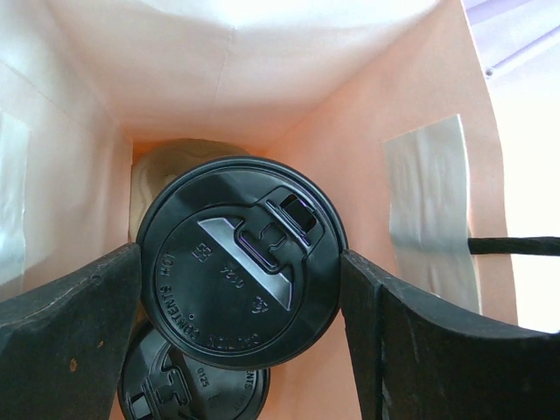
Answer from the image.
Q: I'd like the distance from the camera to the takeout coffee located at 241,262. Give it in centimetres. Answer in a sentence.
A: From where the picture was taken, the takeout coffee located at 241,262 is about 14.3 cm away.
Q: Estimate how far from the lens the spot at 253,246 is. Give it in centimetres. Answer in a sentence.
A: The spot at 253,246 has a depth from the camera of 14.3 cm.
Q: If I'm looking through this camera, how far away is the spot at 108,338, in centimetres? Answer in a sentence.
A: The z-distance from the camera to the spot at 108,338 is 10.9 cm.
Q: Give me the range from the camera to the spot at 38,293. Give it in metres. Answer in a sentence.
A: Relative to the camera, the spot at 38,293 sits at a depth of 0.091 m.
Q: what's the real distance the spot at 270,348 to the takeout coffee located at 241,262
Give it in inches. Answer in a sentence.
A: From the spot at 270,348 to the takeout coffee located at 241,262 it is 1.4 in.
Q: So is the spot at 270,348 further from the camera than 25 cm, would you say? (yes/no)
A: no
